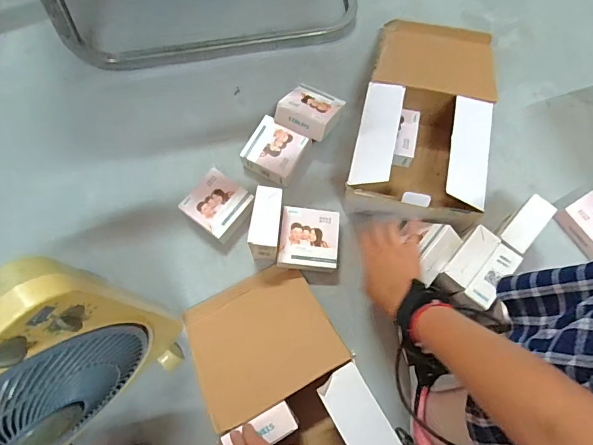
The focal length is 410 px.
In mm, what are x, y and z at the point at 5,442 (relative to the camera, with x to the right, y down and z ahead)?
(-288, 218, 401)

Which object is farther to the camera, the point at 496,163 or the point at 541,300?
the point at 496,163

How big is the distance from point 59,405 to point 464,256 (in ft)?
1.775

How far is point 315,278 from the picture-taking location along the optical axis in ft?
2.189

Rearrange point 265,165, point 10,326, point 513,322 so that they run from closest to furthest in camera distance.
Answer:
point 10,326, point 513,322, point 265,165

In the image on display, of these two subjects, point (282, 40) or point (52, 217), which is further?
point (282, 40)

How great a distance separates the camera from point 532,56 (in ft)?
2.655

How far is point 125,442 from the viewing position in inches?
24.15

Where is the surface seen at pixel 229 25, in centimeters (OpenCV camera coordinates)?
(-14.7, -43.2, 89.0)

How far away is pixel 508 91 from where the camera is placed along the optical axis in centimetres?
78.6

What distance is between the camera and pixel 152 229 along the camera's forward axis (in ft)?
2.311

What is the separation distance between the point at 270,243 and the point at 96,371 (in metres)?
0.274

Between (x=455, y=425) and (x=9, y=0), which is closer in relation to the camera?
(x=455, y=425)

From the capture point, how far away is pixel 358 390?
522 millimetres

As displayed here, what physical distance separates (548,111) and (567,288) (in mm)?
496

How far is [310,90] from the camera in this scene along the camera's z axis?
741 millimetres

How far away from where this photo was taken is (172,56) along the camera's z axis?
801 millimetres

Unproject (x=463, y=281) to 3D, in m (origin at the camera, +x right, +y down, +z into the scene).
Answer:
(0.236, 0.084, 0.573)

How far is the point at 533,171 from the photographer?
72.3cm

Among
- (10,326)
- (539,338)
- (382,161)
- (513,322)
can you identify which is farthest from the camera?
(382,161)

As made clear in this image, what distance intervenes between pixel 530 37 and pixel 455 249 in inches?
20.97

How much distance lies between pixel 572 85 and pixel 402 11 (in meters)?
0.365

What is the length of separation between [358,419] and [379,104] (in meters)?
0.457
